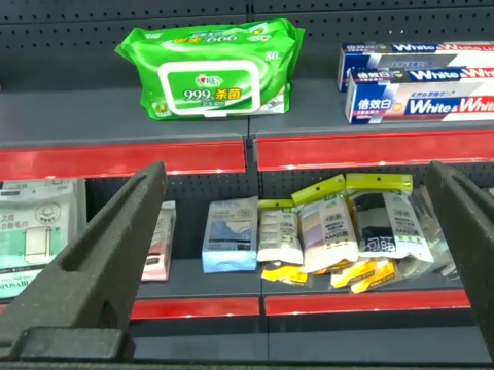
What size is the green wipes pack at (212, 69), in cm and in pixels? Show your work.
Real size ≈ 18.5 cm
Opposite edges: (139, 74), (294, 65)
Size in pixels = √((294 − 139)² + (74 − 65)²) = 155 px
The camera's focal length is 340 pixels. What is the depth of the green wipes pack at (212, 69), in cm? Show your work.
Distance from the camera = focal length × real size / size in pixels = 340 × 18.5 / 155 = 40.6 cm
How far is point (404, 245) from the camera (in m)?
0.676
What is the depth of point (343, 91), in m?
0.493
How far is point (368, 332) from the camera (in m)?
0.989
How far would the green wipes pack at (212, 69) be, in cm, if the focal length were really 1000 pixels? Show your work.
Distance from the camera = focal length × real size / size in pixels = 1000 × 18.5 / 155 = 119.4 cm
